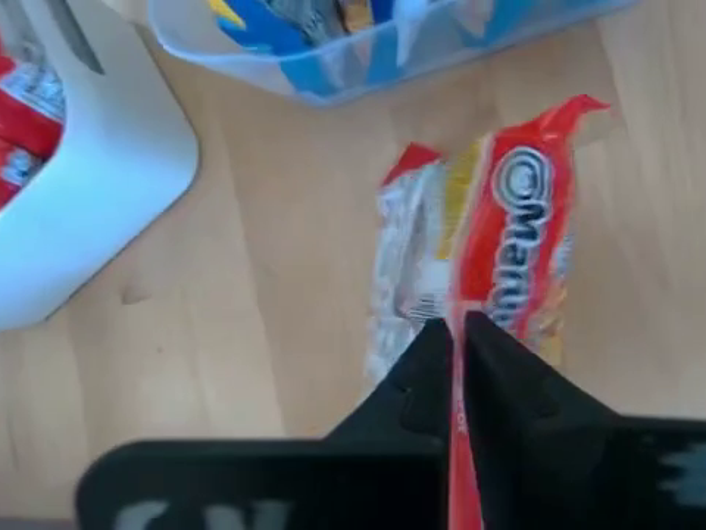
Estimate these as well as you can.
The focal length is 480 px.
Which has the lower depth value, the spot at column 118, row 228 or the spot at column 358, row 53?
spot at column 358, row 53
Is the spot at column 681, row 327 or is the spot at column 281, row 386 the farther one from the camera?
spot at column 281, row 386
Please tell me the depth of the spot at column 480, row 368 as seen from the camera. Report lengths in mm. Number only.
80
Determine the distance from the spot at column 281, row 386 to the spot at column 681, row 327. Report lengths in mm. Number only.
178
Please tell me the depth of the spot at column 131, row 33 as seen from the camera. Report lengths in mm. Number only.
277
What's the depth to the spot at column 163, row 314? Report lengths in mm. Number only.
274
